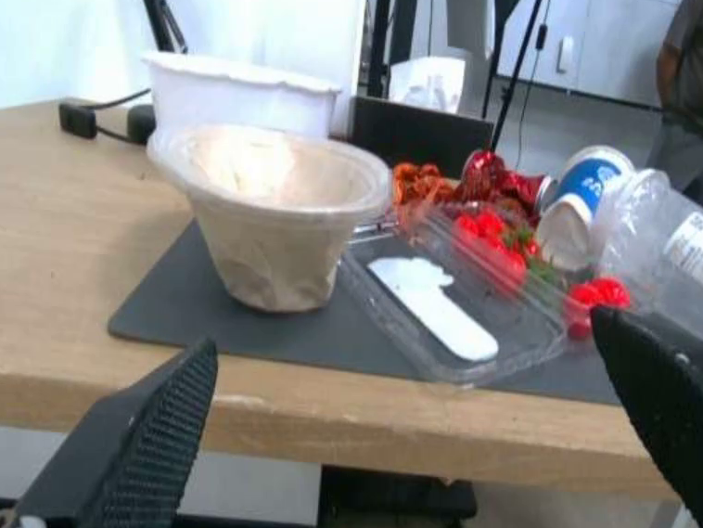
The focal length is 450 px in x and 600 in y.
Could you check which is nearer to the camera, the paper bowl @ (x=274, y=209) or the point at (x=422, y=290)?
the paper bowl @ (x=274, y=209)
Could you check which is nearer to the camera, the point at (x=283, y=264) or the point at (x=477, y=134)?
the point at (x=283, y=264)
Could you check which is nearer to the camera, the point at (x=349, y=333) or the point at (x=172, y=225)?
the point at (x=349, y=333)
